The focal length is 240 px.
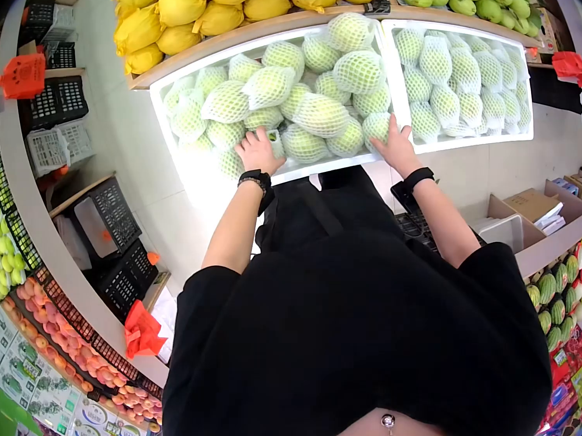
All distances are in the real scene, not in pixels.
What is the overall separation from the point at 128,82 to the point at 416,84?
2.176ft

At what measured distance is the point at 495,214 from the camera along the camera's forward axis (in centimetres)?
129.1

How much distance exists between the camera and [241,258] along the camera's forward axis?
0.317 m

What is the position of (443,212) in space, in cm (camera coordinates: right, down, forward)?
(24.0, -1.3, 32.3)

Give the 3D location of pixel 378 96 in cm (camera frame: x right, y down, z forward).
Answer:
(19.0, -27.4, 45.8)

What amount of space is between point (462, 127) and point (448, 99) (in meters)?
0.121

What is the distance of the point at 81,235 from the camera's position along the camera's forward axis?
3.724 feet

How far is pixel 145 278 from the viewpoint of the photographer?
4.466ft

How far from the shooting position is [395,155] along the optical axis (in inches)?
16.47

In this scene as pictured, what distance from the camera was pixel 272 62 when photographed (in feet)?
1.410

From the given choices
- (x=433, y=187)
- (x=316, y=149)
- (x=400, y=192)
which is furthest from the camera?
(x=316, y=149)

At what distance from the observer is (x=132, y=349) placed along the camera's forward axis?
0.882 meters

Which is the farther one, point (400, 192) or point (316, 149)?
point (316, 149)

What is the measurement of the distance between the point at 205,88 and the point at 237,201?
11.24 inches

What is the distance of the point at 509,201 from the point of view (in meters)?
1.231

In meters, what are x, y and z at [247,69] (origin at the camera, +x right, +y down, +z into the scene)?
(-0.094, -0.323, 0.439)

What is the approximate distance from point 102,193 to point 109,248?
436 mm

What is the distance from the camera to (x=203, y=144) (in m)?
0.528

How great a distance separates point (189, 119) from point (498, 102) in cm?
76.0

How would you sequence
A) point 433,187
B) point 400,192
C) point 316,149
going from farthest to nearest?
1. point 316,149
2. point 400,192
3. point 433,187

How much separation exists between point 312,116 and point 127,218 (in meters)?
1.381
